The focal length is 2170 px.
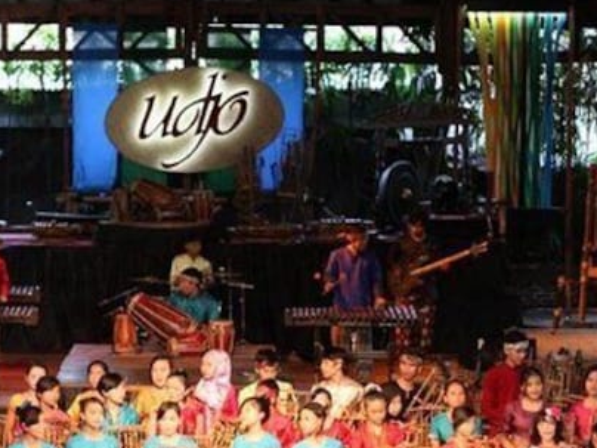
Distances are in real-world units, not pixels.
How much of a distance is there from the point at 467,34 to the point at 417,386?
414 inches

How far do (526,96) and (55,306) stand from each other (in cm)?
600

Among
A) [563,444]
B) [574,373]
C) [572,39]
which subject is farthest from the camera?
[572,39]

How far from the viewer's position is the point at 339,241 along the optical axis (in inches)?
760

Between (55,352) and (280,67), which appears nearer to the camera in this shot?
(55,352)

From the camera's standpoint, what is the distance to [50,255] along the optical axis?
19.3 meters

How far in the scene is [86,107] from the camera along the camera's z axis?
22.8 meters

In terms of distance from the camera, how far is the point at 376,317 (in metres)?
16.1

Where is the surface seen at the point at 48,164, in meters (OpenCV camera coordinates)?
(-2.83, -0.67, 24.36)

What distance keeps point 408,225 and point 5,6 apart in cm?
709

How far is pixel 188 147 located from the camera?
18.4 m

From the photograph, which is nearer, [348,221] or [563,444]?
[563,444]

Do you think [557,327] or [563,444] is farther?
[557,327]

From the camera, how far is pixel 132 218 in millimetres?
19169

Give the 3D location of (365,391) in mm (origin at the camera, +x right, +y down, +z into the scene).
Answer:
(397, 987, 12826)

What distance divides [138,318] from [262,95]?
3240 mm

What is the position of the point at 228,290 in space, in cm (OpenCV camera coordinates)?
(-60, 57, 1854)

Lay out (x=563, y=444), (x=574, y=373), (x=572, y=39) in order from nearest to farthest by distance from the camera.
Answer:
(x=563, y=444), (x=574, y=373), (x=572, y=39)

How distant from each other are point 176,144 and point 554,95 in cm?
592

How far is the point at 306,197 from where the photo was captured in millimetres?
21454

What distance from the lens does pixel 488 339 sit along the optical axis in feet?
58.3

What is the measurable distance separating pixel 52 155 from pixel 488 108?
504 cm

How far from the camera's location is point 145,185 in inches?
755
